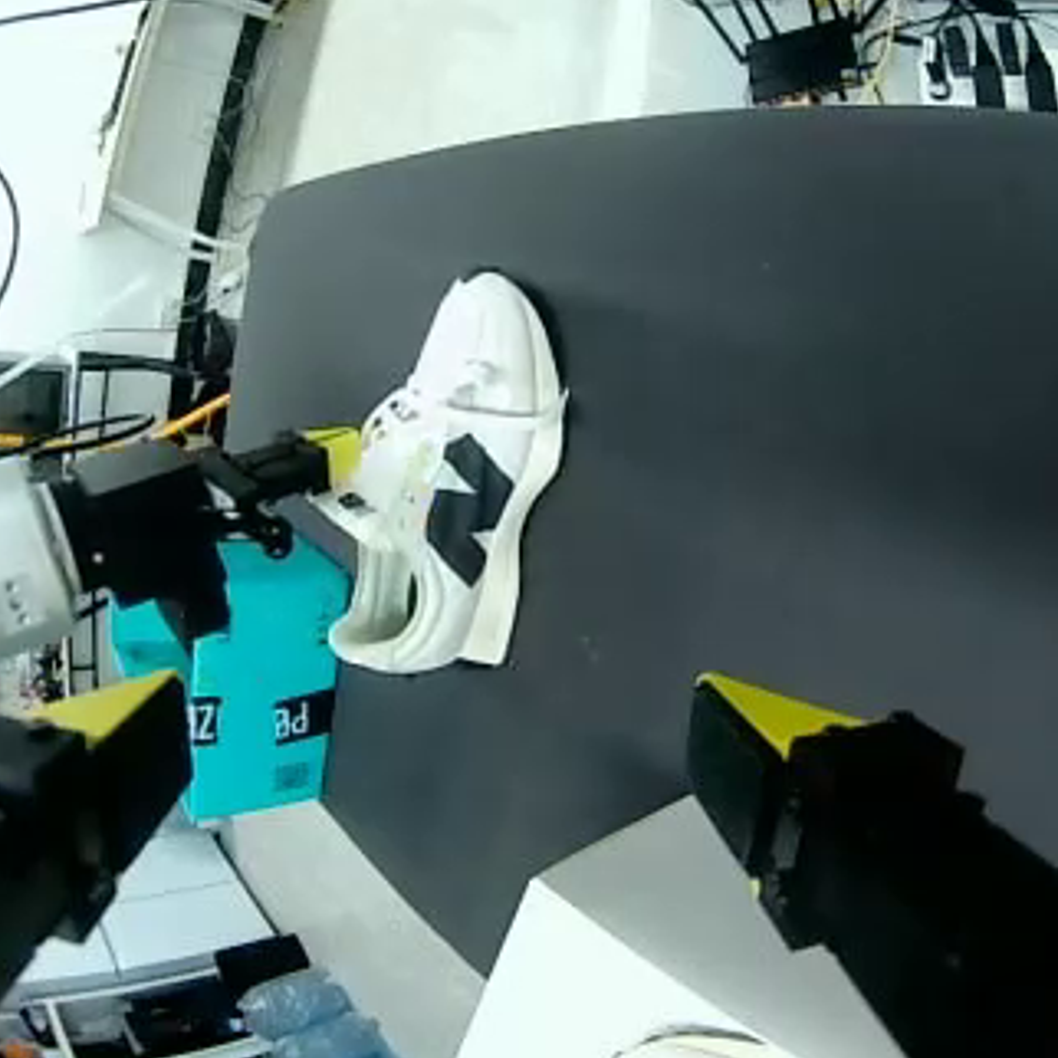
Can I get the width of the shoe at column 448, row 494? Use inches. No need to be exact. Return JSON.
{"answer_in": 5}
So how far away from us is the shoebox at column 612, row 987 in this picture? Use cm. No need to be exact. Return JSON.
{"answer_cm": 22}
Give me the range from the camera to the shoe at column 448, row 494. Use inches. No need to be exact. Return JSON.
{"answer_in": 18}
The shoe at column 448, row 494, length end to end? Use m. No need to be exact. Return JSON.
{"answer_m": 0.29}
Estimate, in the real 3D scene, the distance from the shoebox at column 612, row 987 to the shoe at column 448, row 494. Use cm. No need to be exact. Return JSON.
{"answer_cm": 31}
